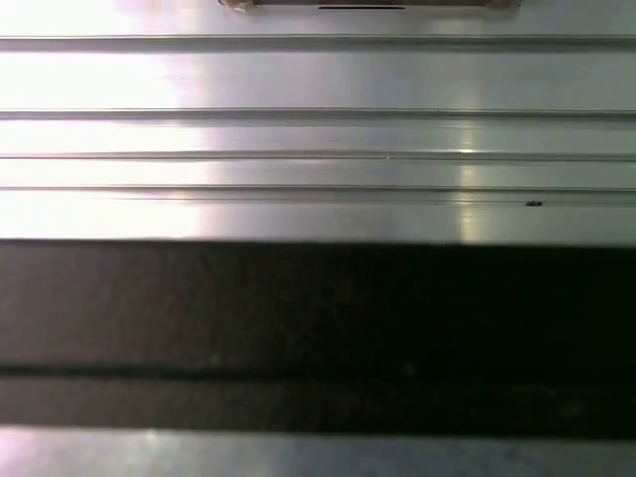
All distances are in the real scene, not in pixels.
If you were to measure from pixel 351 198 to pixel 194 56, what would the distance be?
0.364 feet

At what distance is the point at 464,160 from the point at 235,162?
4.68 inches

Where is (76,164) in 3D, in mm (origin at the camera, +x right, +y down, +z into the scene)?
(-127, -41, 207)

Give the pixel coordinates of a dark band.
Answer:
(318, 328)

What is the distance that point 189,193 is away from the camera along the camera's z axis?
207mm

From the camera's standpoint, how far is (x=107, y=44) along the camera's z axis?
20.6cm

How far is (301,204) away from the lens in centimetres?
20.5

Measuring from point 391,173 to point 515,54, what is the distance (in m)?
0.089

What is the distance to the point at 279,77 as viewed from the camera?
0.668ft

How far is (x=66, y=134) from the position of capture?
0.677 ft

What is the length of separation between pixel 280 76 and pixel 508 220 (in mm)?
140

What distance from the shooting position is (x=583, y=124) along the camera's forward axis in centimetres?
20.0

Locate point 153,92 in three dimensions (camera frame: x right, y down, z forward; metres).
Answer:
(-0.085, -0.078, 0.205)

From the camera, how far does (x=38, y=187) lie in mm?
208

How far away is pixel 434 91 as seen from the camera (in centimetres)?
20.2
